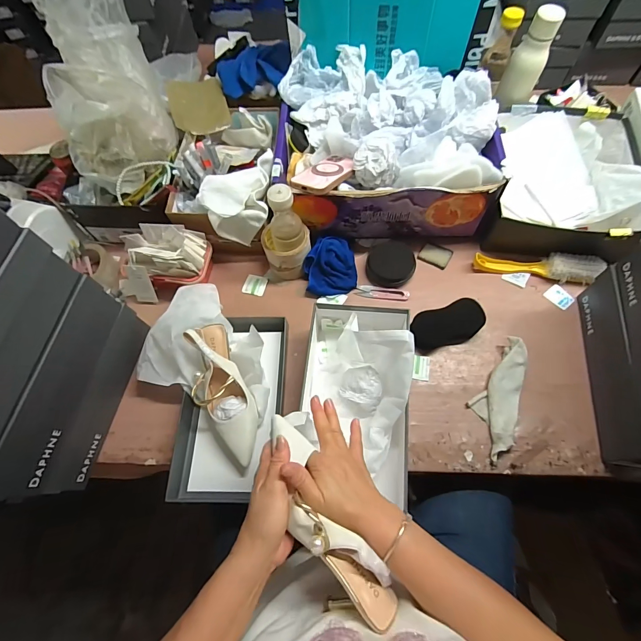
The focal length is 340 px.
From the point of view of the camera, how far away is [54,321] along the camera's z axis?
1.499ft

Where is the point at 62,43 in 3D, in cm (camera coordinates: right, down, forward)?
(-42.2, -45.2, 57.9)

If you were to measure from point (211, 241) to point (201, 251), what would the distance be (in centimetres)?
6.0

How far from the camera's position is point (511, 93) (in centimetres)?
69.9

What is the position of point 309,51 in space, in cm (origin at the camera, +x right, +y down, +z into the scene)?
(-1.9, -50.7, 66.2)

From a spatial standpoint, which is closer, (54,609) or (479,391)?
(479,391)

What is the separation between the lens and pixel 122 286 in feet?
2.30

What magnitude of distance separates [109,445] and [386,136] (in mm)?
715

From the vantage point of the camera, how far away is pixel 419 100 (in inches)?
23.39

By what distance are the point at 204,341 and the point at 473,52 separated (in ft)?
2.35

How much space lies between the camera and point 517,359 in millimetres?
559

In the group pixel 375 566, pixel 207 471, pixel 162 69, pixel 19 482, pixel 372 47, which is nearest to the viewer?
pixel 375 566

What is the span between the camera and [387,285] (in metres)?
0.66

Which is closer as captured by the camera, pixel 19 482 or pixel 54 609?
pixel 19 482

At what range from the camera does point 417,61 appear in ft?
2.09

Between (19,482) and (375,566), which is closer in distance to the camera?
(375,566)

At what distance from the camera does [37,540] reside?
40.94 inches

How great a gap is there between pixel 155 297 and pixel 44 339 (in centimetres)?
23.9

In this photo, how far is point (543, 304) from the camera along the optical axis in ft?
2.06

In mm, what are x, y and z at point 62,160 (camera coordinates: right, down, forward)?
(-545, -338, 742)

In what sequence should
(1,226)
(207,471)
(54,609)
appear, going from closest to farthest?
(1,226), (207,471), (54,609)

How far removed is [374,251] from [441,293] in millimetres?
150

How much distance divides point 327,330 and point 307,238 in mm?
174
